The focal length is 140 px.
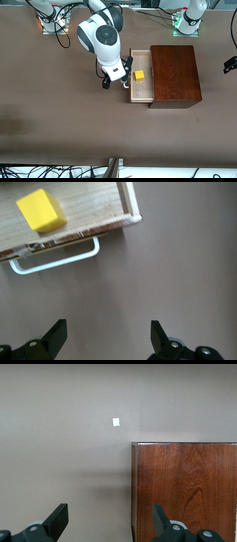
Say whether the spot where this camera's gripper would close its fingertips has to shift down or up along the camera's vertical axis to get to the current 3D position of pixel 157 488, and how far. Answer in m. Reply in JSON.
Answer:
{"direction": "down", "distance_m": 0.023}

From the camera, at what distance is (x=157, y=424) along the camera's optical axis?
21.68 inches

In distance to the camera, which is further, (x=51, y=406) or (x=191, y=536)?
(x=51, y=406)

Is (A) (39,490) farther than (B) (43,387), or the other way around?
(A) (39,490)

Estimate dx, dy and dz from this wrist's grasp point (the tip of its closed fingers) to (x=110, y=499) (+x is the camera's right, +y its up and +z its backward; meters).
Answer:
(-0.026, -0.117, -0.410)

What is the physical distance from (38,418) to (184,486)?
1.813 feet

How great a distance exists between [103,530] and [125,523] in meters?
0.096

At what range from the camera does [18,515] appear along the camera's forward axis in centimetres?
57.9

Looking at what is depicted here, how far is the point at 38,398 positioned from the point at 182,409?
55.0cm

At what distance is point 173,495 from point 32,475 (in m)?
0.524

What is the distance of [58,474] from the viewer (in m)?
0.566

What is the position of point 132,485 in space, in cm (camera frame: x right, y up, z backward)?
(4.5, -10.5, -49.2)

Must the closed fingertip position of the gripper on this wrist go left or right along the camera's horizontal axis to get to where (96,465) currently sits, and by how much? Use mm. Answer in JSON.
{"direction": "left", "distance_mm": 82}

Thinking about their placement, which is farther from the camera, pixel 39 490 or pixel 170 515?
pixel 39 490

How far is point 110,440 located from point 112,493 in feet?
0.689

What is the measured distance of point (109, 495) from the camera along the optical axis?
0.572 meters

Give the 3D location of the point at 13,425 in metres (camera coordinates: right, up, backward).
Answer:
(-0.411, 0.113, -0.549)

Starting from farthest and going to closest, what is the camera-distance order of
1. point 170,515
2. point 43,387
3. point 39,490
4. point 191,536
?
point 39,490
point 43,387
point 170,515
point 191,536

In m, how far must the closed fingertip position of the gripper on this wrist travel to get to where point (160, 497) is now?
0.229

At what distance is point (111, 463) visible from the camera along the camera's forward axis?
562 millimetres

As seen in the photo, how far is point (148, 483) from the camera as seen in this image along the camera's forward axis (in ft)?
1.165

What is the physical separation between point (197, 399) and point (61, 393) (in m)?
0.515

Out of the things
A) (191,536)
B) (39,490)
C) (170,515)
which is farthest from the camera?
(39,490)

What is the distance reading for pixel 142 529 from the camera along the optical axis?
36.6 centimetres

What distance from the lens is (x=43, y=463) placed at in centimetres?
56.2

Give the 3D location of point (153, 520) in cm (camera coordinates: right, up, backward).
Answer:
(3.4, -6.6, -14.4)

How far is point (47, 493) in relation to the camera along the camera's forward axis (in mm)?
572
